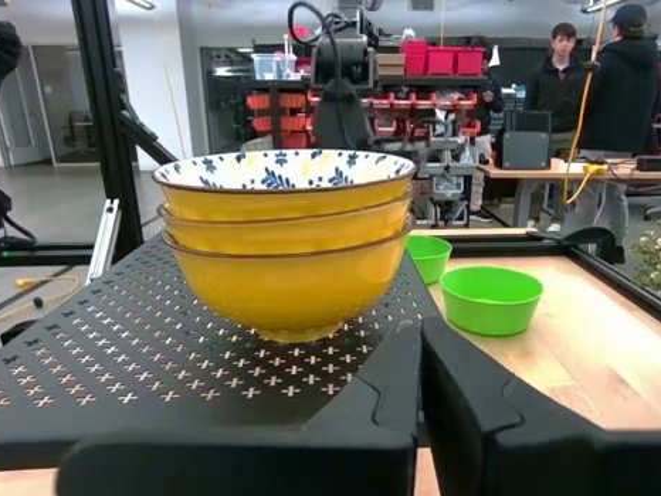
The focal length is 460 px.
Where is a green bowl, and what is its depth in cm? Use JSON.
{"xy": [491, 288], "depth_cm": 61.0}
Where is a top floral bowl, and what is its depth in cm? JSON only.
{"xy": [277, 197], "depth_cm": 16.8}
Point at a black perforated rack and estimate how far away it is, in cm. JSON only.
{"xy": [132, 362], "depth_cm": 21.3}
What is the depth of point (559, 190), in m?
3.067
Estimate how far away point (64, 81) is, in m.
4.311
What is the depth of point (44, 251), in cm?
84.6
